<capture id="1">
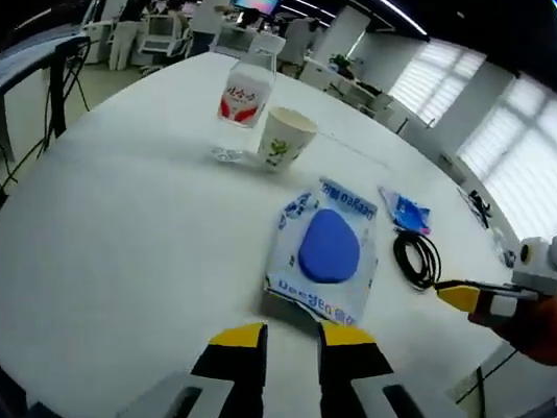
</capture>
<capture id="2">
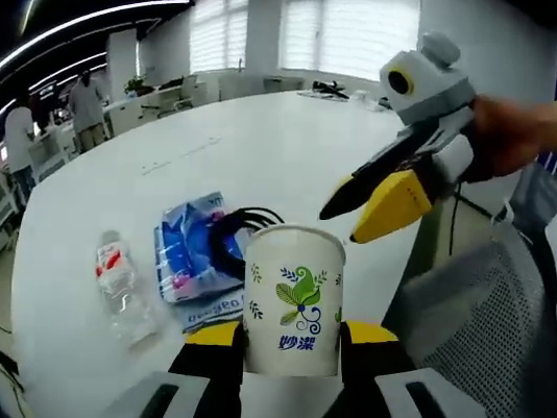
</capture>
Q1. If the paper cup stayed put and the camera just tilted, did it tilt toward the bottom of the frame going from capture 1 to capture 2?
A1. No

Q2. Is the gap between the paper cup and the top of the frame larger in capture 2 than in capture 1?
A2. Yes

